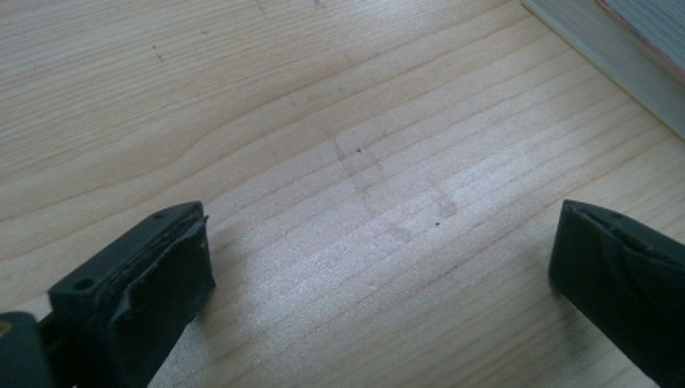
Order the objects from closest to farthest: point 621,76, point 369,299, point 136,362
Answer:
1. point 136,362
2. point 369,299
3. point 621,76

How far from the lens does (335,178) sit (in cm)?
10.9

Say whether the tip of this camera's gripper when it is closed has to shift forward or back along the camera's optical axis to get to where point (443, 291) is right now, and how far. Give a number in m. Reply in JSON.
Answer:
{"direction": "back", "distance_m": 0.017}

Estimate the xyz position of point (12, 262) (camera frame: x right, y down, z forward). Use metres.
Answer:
(-0.095, 0.020, 0.100)

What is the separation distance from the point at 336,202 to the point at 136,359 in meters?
0.062

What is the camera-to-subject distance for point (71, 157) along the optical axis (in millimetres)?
112

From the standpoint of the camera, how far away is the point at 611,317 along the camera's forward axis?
0.211ft

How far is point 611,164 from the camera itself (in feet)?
0.363

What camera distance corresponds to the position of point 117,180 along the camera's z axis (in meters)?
0.109

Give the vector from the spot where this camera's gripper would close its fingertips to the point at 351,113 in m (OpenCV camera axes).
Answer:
(-0.007, -0.034, 0.005)

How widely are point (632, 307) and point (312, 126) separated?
9.2 cm

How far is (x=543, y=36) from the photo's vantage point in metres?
0.131

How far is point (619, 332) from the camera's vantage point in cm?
6.3

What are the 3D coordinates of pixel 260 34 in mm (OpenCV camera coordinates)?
(-31, -60, 132)

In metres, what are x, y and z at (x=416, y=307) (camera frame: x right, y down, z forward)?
(0.020, 0.031, 0.094)

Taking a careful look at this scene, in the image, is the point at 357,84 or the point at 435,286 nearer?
the point at 435,286

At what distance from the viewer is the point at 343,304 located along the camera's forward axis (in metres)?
0.095

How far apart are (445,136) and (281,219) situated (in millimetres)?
59

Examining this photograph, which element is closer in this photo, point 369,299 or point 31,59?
point 369,299

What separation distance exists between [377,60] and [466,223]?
2.61 inches

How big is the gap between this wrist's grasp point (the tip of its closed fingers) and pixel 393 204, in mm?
10

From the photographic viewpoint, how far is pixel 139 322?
0.204 ft

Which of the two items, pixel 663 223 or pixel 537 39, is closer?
pixel 663 223

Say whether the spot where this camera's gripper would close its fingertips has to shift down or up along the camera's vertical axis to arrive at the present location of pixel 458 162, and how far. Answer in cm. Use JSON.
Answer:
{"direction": "up", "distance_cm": 1.7}

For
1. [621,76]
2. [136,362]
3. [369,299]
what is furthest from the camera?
[621,76]

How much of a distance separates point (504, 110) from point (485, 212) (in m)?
0.039

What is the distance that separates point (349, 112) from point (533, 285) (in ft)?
0.250
